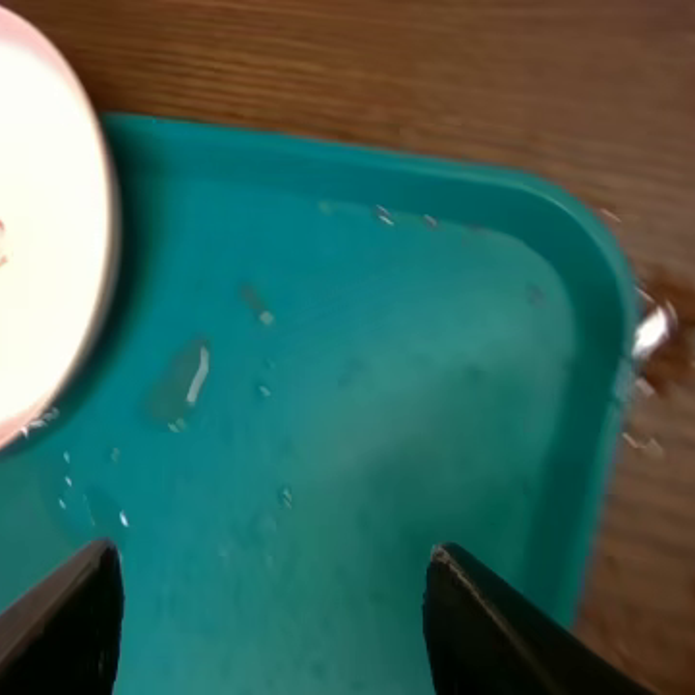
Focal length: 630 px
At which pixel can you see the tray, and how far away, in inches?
(392, 404), 8.1 in
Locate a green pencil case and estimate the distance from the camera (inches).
I can't answer that: there isn't a green pencil case in the photo.
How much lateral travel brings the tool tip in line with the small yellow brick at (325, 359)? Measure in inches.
This photo doesn't show any small yellow brick.
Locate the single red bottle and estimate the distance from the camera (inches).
I can't answer that: there isn't a single red bottle in the photo.
